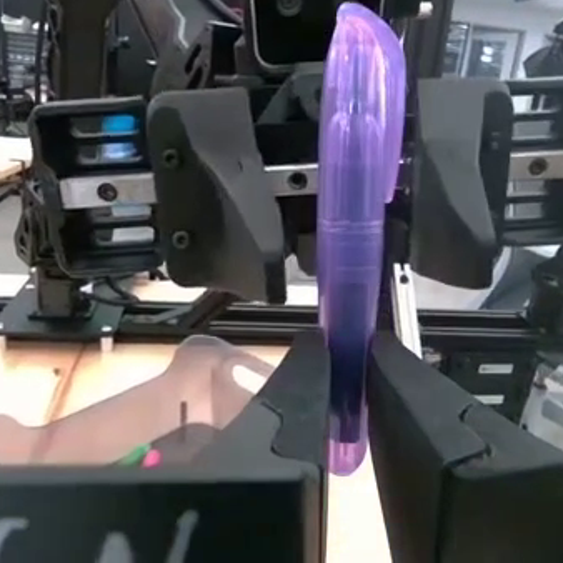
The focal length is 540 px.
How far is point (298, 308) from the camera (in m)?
0.692
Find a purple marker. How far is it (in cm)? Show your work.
Position in the image: (360, 124)
Endpoints: (318, 236), (382, 242)
Apparent size = √((382 - 318)² + (242 - 236)²) = 64 px
True size ≈ 1.2 cm
Distance from the camera = focal length × true size / apparent size = 540 × 1.2 / 64 = 10.1 cm
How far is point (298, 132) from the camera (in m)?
0.181
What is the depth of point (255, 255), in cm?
11.7
